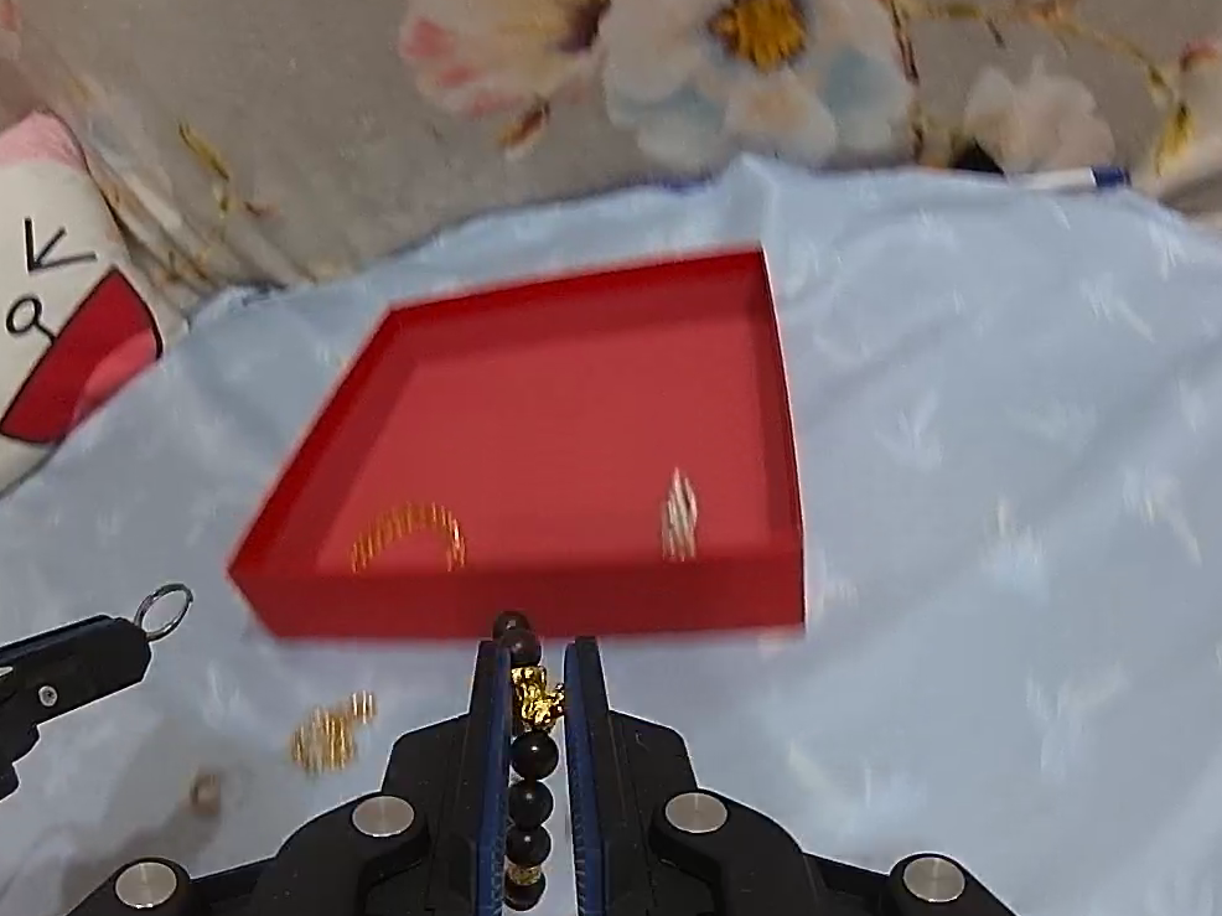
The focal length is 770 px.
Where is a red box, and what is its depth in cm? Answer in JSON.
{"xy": [538, 413], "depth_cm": 43.1}
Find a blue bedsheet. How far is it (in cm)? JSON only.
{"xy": [1165, 604], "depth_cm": 22.3}
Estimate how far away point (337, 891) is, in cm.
6.7
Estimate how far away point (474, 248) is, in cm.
60.2
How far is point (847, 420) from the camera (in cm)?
35.4
